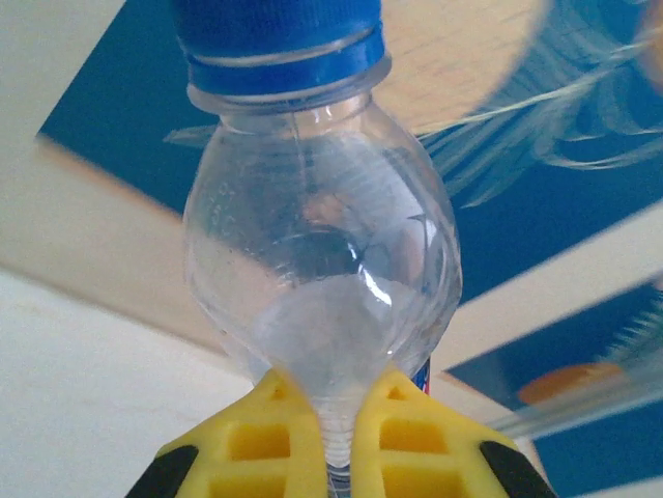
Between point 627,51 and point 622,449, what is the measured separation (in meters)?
0.637

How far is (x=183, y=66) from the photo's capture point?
0.248 m

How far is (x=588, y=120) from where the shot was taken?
1.013 feet

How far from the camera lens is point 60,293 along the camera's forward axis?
1.196 feet

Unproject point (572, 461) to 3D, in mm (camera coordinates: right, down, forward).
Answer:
(401, 354, 672)

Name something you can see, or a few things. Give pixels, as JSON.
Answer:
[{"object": "held bottle", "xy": [322, 281]}]

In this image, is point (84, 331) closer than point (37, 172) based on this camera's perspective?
No

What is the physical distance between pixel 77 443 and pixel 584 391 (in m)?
0.728

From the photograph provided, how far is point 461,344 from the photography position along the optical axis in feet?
1.742

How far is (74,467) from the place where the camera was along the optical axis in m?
0.299

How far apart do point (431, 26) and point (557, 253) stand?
282 mm

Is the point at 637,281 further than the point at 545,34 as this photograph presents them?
Yes

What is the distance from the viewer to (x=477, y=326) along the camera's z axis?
0.504 meters

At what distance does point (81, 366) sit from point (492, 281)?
15.89 inches

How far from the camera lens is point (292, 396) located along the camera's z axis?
0.266 feet

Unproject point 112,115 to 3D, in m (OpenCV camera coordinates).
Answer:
(-0.144, -0.087, 0.265)

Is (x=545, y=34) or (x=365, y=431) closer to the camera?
(x=365, y=431)

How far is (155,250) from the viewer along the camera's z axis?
0.353m
